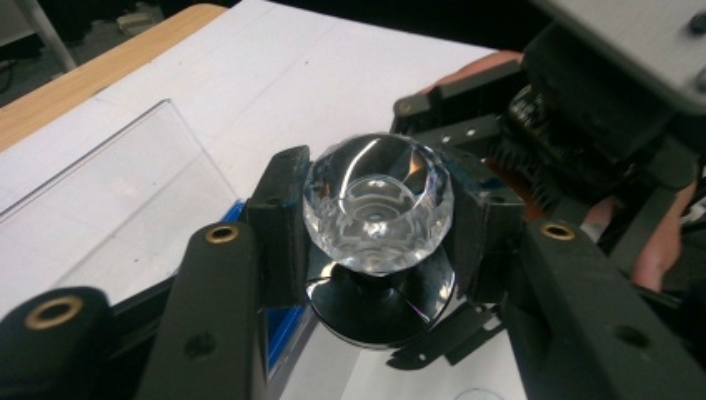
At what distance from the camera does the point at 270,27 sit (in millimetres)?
471

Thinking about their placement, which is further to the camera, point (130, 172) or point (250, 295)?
point (130, 172)

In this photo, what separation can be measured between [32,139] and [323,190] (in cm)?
36.2

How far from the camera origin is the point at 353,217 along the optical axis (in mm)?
86

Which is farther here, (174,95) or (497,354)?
(174,95)

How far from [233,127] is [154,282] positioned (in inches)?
6.35

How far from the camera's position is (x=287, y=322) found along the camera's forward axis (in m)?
0.205

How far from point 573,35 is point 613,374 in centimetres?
9.9

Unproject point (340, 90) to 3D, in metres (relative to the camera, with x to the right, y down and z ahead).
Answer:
(-0.014, -0.116, 0.383)

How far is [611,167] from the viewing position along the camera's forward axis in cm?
12.4

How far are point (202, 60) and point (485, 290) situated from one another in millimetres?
426

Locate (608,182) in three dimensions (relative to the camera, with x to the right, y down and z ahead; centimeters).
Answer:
(8.7, -0.6, 12.3)

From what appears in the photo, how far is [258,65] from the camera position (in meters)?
0.411

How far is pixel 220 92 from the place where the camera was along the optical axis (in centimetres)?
37.5

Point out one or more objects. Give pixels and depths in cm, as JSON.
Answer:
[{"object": "crystal knob", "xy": [377, 202], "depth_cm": 8.7}]

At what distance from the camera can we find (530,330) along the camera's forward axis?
0.237 ft

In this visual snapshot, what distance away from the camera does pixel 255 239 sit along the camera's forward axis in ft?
0.256

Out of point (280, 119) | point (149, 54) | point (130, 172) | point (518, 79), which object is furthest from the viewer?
point (149, 54)
